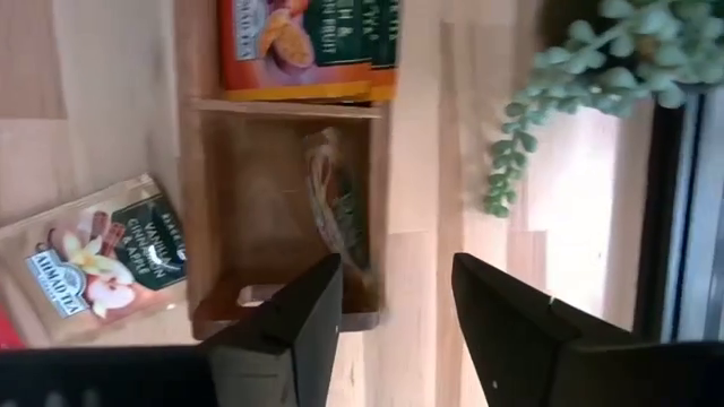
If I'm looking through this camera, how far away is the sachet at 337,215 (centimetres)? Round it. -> 15 centimetres
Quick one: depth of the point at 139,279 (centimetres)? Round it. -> 18 centimetres
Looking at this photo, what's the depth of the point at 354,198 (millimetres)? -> 149 millimetres
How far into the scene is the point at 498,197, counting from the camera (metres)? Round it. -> 0.20 metres
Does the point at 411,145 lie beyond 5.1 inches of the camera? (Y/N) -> Y
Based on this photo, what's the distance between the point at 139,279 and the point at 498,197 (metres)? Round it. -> 0.19 metres
